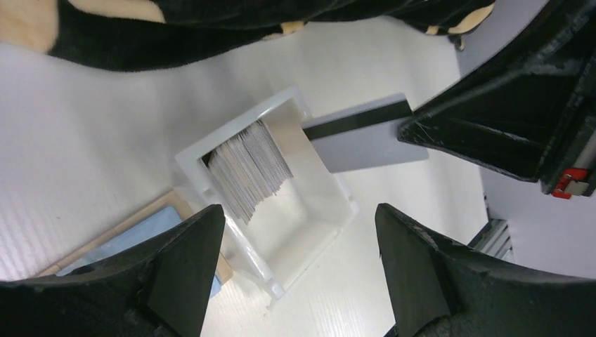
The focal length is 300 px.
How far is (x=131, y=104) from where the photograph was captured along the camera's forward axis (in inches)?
10.04

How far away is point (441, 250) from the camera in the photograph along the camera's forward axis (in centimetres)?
8.5

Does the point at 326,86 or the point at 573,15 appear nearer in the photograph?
the point at 573,15

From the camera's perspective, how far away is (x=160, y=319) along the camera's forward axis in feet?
0.266

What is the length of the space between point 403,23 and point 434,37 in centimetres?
9.1

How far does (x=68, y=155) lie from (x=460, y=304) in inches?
10.67

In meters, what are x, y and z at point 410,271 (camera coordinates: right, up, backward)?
(0.036, -0.034, -0.100)

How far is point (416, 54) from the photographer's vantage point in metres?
0.506

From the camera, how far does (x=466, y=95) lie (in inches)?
6.22

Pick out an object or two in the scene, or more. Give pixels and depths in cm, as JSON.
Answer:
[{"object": "thin grey card", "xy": [367, 140], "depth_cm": 21.5}]

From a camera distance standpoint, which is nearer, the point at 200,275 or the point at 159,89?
the point at 200,275

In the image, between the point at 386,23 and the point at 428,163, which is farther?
the point at 428,163

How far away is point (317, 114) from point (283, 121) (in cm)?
11.7

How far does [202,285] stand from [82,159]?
0.613ft

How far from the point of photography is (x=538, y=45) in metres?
0.130

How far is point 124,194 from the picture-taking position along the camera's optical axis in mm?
250

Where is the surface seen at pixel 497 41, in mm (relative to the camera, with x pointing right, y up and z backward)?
(378, 249, -582)

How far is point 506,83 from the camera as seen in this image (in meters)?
0.145
